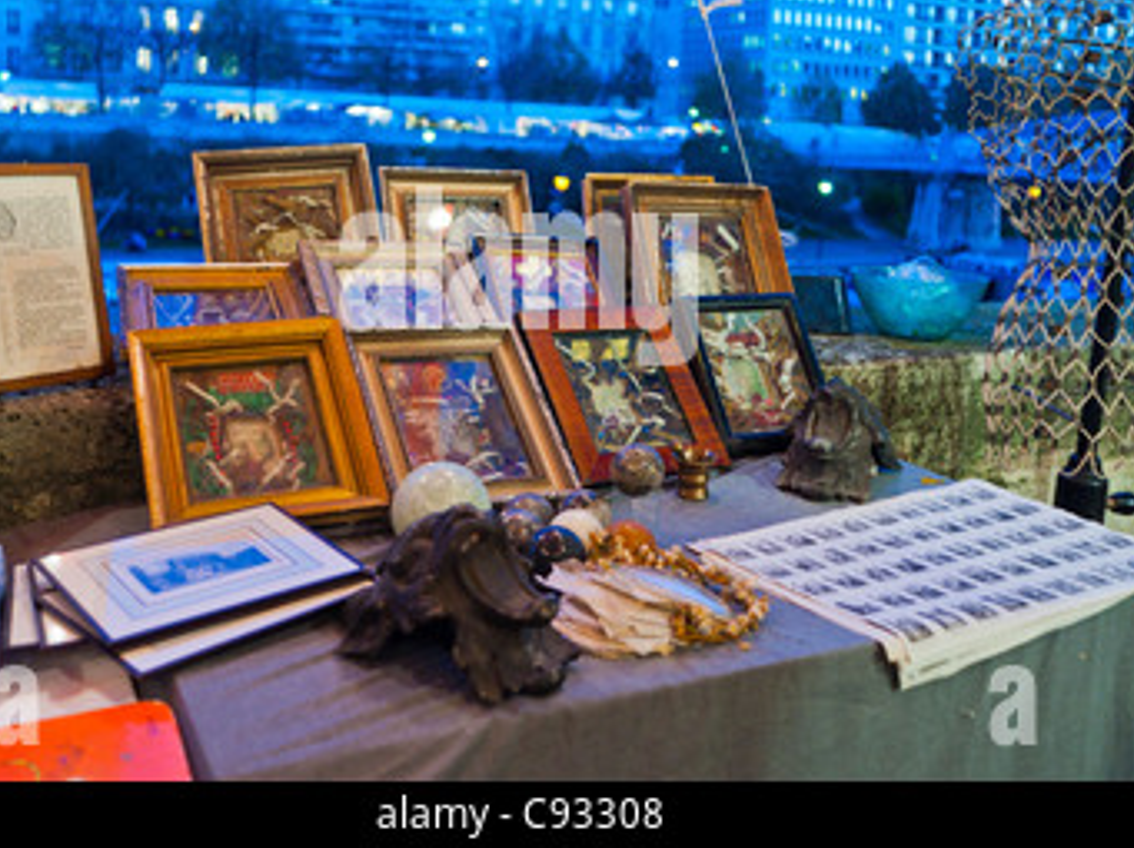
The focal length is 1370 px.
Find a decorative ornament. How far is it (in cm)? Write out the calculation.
Position in the image: (437, 493)
Edges: (394, 507), (480, 480)
Size in the image = sqrt((480 - 394)**2 + (507 - 480)**2) = 90 px
Physical size ~ 11.1 cm
Distance = focal length * physical size / size in the image = 1370 * 11.1 / 90 = 169.0 cm
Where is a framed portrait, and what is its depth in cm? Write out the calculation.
Position in the image: (254, 420)
Edges: (134, 387), (377, 457)
Size in the image = sqrt((377 - 134)**2 + (457 - 387)**2) = 253 px
Physical size ~ 32.3 cm
Distance = focal length * physical size / size in the image = 1370 * 32.3 / 253 = 174.9 cm
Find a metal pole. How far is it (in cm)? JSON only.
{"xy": [1115, 257], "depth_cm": 206.8}
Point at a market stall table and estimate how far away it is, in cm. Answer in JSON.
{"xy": [723, 690], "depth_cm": 139.8}
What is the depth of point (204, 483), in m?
1.697
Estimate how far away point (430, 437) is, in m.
1.831
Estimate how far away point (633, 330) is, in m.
2.064
